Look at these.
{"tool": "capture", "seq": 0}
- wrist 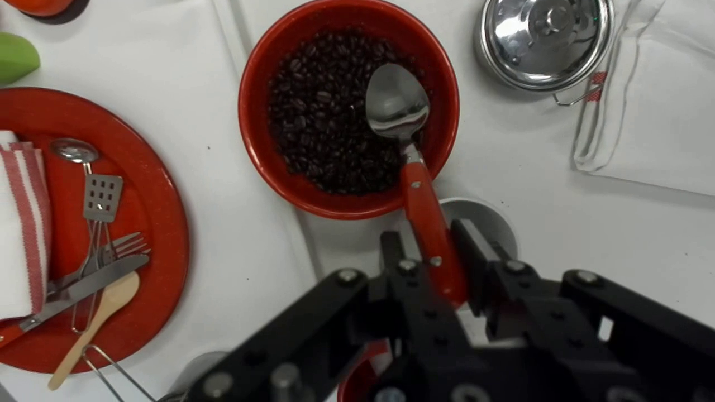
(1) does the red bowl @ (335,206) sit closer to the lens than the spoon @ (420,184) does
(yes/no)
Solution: no
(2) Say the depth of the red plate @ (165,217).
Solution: 36.1 centimeters
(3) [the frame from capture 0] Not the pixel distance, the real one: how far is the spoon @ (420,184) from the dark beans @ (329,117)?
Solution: 15.8 centimeters
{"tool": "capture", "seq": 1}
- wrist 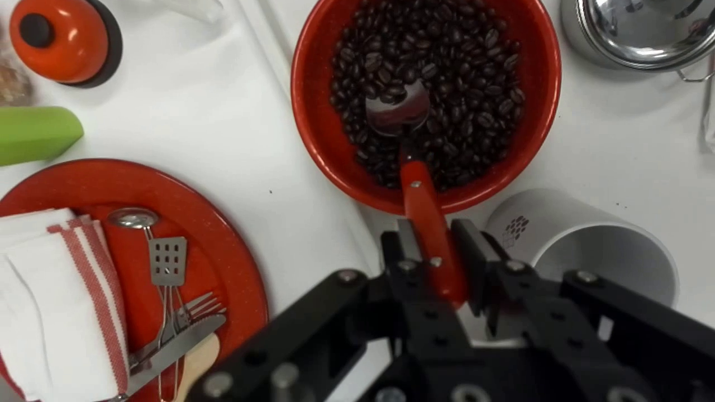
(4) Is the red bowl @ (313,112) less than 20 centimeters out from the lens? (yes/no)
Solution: no
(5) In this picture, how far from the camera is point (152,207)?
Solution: 33.1 centimeters
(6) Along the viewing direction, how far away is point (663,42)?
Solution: 25.4 centimeters
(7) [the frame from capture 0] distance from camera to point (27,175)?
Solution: 35.2 centimeters
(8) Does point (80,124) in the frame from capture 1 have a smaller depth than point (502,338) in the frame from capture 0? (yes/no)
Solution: no
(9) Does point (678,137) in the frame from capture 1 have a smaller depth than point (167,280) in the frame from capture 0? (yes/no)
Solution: yes
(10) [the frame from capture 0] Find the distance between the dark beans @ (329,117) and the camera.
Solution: 33.0 centimeters
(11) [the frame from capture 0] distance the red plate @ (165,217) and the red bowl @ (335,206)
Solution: 16.0 centimeters
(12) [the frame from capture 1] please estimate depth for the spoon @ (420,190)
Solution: 18.6 centimeters
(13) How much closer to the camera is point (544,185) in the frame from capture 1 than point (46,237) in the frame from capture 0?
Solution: 5.3 centimeters
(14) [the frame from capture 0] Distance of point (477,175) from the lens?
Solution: 36.0 centimeters
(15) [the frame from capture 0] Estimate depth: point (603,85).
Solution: 33.2 centimeters
